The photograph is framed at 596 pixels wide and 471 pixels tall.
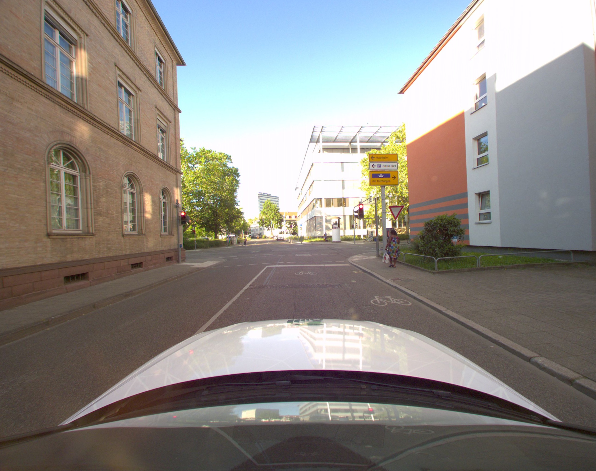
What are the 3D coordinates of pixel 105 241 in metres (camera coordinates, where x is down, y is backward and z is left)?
(0.28, -8.46, 7.47)

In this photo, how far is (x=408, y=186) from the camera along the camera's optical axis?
17.0 m

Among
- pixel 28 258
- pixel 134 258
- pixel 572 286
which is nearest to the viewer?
pixel 572 286

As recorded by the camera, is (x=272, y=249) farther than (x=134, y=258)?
Yes

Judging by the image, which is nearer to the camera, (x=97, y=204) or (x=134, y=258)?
(x=97, y=204)

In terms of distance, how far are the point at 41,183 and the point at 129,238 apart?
393 cm

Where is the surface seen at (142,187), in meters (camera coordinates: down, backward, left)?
(-2.25, -10.88, 7.78)

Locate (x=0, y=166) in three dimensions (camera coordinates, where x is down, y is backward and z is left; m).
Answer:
(-1.60, -5.32, 7.20)

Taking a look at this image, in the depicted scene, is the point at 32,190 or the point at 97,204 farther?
the point at 97,204

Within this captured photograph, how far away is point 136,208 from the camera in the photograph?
10684 mm

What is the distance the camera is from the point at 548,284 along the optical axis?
538cm

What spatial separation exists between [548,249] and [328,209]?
39454 mm

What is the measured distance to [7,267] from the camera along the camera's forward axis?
5.35m

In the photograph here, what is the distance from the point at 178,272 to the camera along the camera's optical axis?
33.9 ft

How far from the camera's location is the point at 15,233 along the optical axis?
5588 mm

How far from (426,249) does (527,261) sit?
9.96ft

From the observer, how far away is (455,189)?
12.6m

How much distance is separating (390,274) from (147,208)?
11763 millimetres

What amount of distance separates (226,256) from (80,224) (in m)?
11.2

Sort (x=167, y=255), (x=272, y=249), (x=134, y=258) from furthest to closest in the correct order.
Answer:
(x=272, y=249)
(x=167, y=255)
(x=134, y=258)

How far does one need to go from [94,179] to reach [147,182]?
332cm

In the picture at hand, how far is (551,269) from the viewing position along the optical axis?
22.7 feet

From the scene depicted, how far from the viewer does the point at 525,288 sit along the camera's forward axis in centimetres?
521
